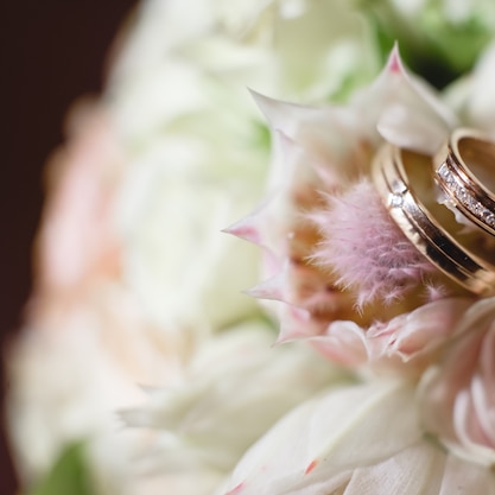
From this vantage point, how far off is the diamond-studded ring @ (439, 224)?
About 14.4 centimetres
What's the distance to the fuzzy pink flower @ (349, 226) from the camera position?
About 14.5 centimetres
Using depth, how far is the fuzzy pink flower @ (349, 226) from the diamond-studded ring @ (439, 224)?
About 1.0 centimetres
